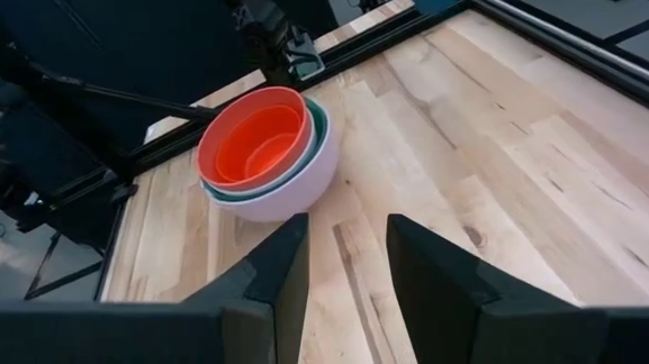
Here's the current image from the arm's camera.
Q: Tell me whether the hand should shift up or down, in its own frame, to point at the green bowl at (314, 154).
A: Down.
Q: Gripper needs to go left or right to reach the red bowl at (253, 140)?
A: Left.
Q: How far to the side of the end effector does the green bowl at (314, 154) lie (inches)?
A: Left 0.4in.
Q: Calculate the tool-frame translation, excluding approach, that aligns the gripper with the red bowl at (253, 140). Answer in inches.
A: Left 3.7in; down 3.5in.
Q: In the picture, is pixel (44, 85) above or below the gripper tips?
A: Above.
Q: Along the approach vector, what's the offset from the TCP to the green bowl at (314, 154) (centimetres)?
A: 29.5cm.
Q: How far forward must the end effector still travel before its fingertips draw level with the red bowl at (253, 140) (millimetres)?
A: 385mm.
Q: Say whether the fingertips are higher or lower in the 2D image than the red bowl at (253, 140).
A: Lower.
